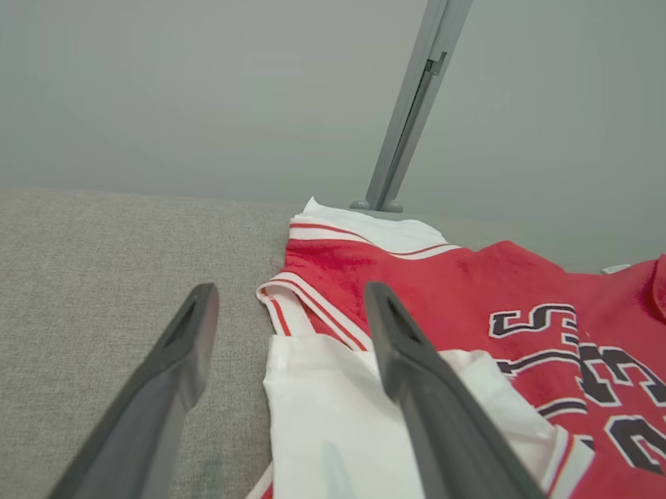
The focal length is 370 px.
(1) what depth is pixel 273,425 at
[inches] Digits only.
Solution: 6.2
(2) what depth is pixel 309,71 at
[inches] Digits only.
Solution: 22.7
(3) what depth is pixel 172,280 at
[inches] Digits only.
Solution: 9.4
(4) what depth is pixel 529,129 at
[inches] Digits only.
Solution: 28.8
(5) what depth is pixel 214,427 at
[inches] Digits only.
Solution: 6.5
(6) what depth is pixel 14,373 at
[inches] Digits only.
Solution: 6.3
